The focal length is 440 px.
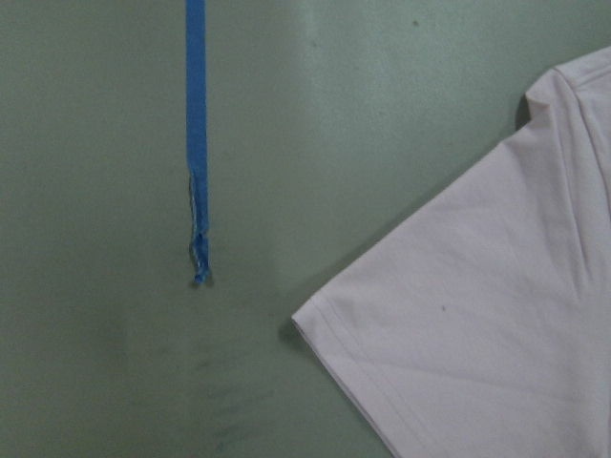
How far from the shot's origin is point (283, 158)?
0.756 ft

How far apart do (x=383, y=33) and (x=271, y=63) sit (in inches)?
2.60

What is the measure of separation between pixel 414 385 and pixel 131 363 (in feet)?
0.456

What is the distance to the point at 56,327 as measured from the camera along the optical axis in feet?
0.672

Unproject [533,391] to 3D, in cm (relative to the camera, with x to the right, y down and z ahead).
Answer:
(11.9, 8.4, 23.2)

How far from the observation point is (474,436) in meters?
0.225

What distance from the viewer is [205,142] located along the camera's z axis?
0.226 m

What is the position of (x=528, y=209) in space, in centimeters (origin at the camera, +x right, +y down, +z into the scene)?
(12.4, -1.2, 24.7)

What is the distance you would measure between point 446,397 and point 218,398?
114 millimetres

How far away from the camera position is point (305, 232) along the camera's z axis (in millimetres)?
227

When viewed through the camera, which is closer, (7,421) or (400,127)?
(7,421)

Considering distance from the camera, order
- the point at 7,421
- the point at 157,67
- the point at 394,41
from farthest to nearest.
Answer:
the point at 394,41 → the point at 157,67 → the point at 7,421

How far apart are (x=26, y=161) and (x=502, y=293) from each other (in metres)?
0.250

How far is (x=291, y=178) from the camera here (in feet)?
0.754

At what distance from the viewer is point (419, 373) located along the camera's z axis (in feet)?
0.743

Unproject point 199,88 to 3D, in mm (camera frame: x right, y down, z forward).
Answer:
(-55, -74, 229)

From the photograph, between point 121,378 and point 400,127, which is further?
point 400,127

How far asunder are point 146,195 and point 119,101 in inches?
1.95

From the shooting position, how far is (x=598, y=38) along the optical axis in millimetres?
269

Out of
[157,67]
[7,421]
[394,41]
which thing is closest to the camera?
[7,421]

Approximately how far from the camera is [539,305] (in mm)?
239

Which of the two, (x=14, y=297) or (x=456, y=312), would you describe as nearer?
(x=14, y=297)

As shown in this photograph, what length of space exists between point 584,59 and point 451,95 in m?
0.091
